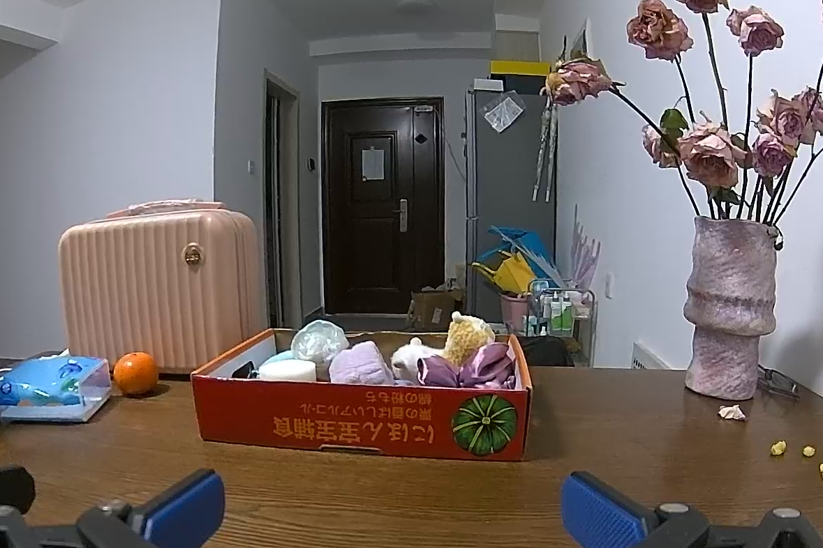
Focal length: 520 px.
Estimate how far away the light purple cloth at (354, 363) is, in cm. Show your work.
Actual size ≈ 5.7 cm
Edges: (329, 364), (385, 363)
Apparent size = √((385 − 329)² + (364 − 363)²) = 56 px
Depth = focal length × actual size / apparent size = 520 × 5.7 / 56 = 52.9 cm
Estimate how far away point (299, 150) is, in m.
4.187
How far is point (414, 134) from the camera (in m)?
4.662
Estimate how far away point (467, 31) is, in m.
4.029
